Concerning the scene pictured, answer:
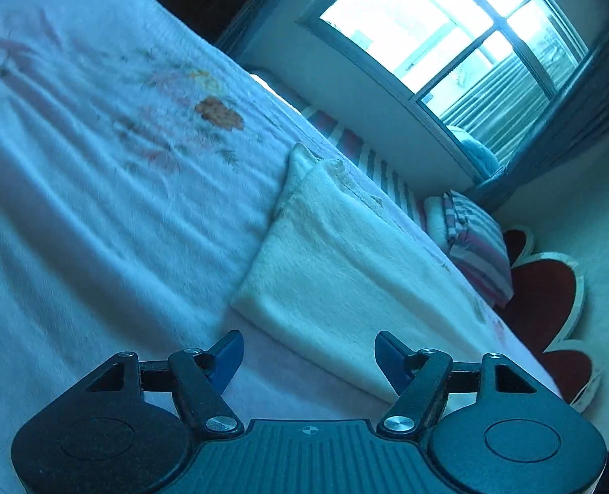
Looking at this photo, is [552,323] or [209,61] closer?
[209,61]

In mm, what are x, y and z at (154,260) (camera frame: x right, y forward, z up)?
(-82, 152, -7)

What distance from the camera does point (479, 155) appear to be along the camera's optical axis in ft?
6.709

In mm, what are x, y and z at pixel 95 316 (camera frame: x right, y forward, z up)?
(-96, 112, -30)

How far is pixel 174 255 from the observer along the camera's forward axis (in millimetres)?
162

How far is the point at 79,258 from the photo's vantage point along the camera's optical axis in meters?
0.121

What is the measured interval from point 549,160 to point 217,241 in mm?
2231

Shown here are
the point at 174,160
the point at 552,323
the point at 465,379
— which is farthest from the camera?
the point at 552,323

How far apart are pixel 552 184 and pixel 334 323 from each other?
2.288m

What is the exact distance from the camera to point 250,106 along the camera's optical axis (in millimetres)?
355

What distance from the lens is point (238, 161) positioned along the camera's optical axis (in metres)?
0.263

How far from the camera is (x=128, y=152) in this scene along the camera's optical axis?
0.599 feet

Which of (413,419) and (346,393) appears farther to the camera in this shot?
(346,393)

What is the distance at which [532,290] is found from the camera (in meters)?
1.386

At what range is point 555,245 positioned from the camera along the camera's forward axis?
1.468 m

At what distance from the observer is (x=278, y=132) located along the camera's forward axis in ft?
1.175

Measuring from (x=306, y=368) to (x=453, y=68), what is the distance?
2.027 metres

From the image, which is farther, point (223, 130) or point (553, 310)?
point (553, 310)

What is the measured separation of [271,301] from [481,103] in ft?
11.562

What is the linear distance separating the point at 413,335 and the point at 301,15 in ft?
6.247

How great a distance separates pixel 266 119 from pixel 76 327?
0.324 metres

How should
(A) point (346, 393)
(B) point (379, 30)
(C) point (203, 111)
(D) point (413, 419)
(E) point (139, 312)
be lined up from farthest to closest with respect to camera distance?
(B) point (379, 30), (C) point (203, 111), (A) point (346, 393), (E) point (139, 312), (D) point (413, 419)

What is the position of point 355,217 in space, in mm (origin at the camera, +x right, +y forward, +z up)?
(56, 328, 32)
